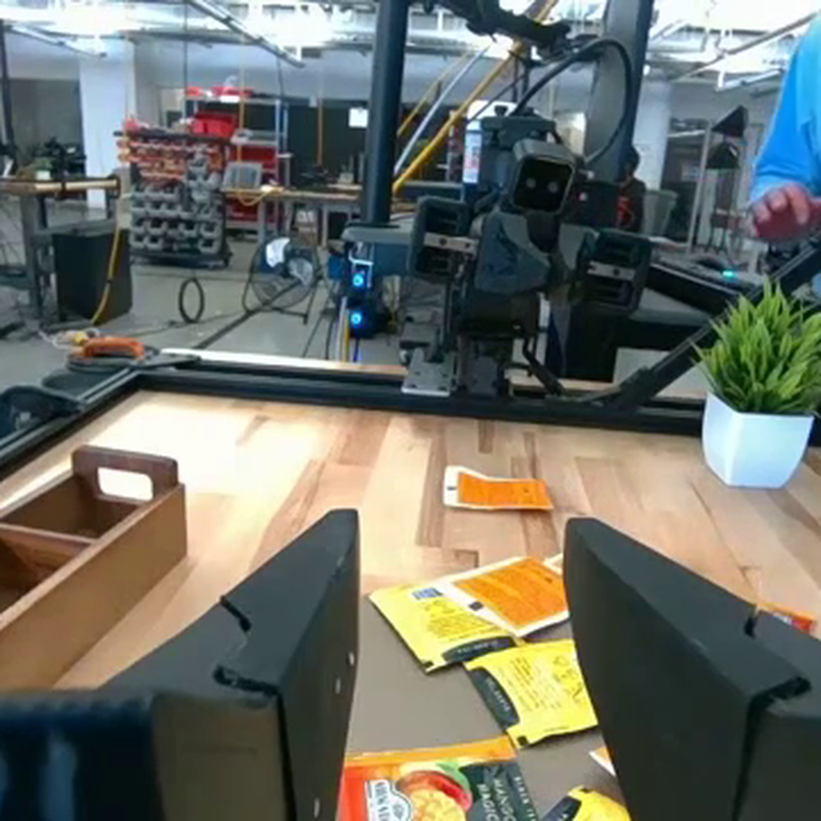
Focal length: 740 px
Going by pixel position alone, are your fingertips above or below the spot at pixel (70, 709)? above
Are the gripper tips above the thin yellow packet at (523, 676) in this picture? yes
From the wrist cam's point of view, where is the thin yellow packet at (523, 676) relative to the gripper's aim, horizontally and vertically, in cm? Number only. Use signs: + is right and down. (+4.4, +17.6)
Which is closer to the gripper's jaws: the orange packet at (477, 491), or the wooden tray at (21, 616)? wooden tray
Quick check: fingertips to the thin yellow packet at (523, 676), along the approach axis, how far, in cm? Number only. 18.6
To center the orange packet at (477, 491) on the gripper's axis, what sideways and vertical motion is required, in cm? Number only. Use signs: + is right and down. (+4.2, +18.3)
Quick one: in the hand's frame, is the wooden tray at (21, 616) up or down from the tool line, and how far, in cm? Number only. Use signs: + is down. +13.0
